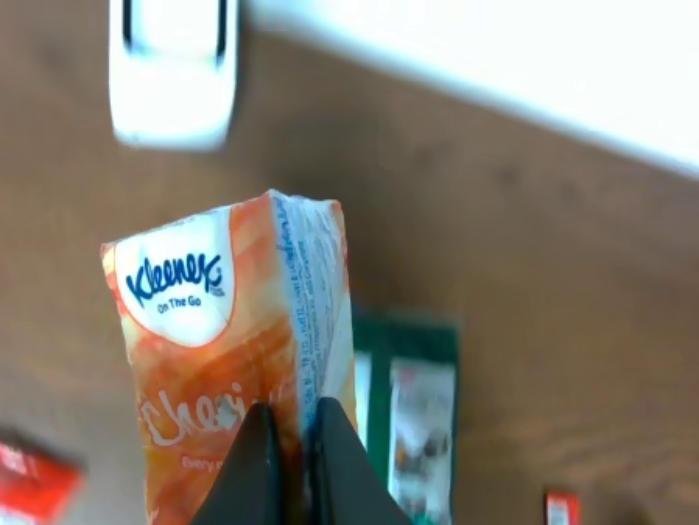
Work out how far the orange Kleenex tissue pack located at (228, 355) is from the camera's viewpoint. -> 0.093 m
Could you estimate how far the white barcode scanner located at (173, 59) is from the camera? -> 0.344 m
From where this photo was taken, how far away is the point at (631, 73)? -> 0.482 m
